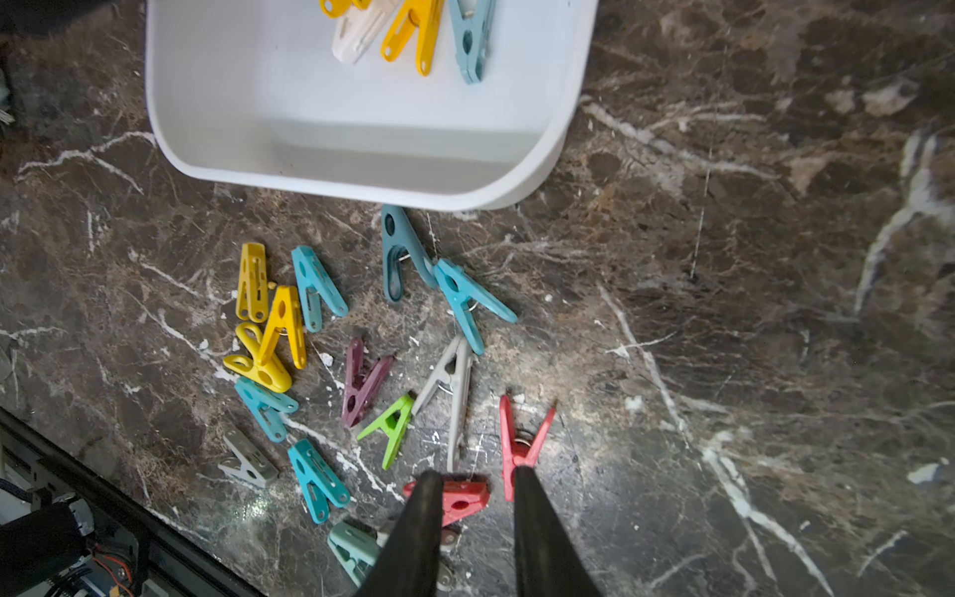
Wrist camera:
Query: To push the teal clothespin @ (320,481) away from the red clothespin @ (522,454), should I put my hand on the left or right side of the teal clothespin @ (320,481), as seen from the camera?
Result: right
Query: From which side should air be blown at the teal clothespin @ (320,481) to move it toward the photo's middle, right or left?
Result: left
